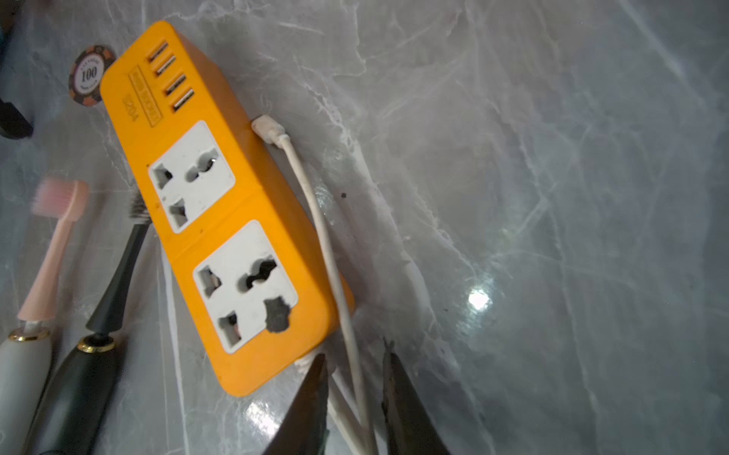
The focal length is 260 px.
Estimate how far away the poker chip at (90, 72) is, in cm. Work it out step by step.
Physical size ≈ 4.0 cm
Edges: (80, 103), (99, 45)
Apparent size = √((99 − 80)² + (103 − 45)²) = 61 px
Depth = focal length × physical size / apparent size = 260 × 4.0 / 61 = 17.0 cm
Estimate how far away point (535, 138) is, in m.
0.104
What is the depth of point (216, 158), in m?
0.104
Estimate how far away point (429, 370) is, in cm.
10.2
